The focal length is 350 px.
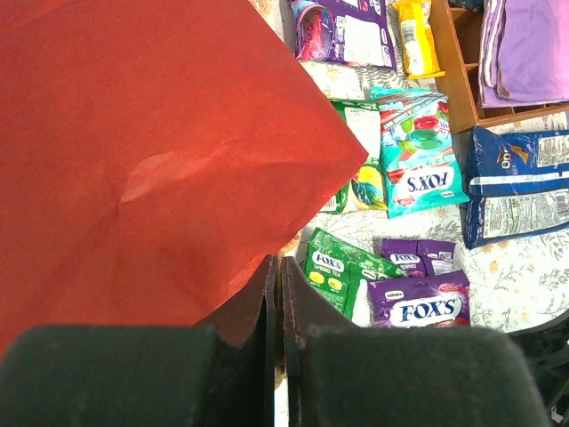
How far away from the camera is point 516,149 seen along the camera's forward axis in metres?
0.557

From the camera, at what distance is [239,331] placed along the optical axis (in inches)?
2.82

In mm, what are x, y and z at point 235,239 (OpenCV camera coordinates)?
(-30, 12, 199)

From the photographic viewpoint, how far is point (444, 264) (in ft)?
1.583

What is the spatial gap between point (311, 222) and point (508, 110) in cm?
37.7

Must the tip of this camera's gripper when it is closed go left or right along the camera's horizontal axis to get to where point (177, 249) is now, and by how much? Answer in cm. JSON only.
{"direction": "left", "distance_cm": 5.8}

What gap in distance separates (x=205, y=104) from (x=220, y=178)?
50 mm

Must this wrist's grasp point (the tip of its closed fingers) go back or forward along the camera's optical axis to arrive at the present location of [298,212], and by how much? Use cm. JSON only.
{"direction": "forward", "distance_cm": 6.3}

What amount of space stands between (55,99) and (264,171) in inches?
4.92

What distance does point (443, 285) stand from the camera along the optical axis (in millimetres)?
446

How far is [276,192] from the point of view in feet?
0.695

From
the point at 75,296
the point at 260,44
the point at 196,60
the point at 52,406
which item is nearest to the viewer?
the point at 52,406

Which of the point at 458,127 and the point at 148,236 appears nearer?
the point at 148,236

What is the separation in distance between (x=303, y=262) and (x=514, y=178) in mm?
377

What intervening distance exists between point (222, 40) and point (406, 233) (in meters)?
0.361

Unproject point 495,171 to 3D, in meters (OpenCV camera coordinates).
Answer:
(0.316, -0.071, 0.518)

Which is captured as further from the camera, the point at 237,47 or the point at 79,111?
the point at 237,47

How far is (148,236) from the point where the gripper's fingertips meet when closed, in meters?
0.086

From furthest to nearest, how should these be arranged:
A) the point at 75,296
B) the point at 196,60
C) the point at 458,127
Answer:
the point at 458,127, the point at 196,60, the point at 75,296

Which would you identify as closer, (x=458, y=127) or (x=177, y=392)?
(x=177, y=392)

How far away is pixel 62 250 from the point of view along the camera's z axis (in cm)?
18.2

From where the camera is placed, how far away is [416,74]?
1.645ft

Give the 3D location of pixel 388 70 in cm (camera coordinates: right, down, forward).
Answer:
(14.7, -21.5, 50.0)

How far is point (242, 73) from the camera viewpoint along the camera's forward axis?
0.229 metres

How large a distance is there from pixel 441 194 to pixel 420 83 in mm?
174

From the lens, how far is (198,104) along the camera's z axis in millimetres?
216

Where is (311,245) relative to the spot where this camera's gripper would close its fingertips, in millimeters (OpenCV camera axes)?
(33, 14, 258)
